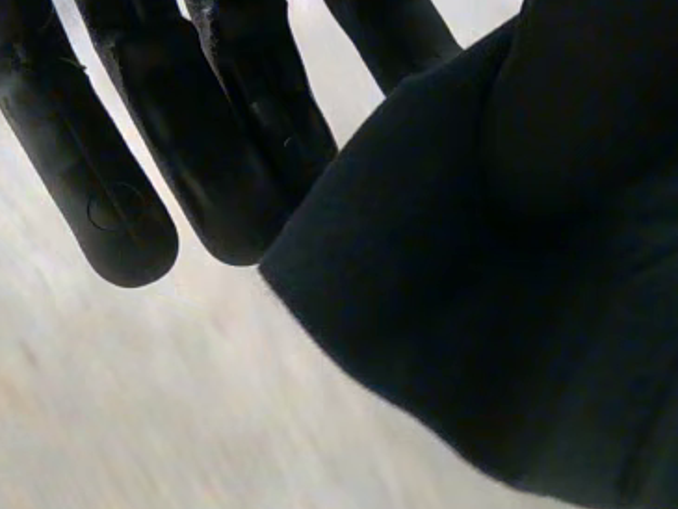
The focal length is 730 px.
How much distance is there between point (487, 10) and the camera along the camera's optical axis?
73.9 centimetres

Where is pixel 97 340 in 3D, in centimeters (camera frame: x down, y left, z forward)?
(7.5, 21.0, 62.9)

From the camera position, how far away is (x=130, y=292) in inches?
25.41

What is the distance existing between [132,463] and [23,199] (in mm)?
279

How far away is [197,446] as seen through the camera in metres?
0.589

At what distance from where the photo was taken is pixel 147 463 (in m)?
0.586

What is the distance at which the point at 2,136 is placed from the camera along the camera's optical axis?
719 mm

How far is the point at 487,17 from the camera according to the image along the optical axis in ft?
2.412

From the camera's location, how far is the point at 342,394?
0.598 m

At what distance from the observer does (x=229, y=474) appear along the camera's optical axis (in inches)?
22.79

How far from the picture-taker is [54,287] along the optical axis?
65.2 centimetres

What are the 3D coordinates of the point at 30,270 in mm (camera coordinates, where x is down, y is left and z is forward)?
(15, 282, 660)

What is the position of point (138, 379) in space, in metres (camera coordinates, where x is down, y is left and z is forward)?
(0.107, 0.170, 0.614)
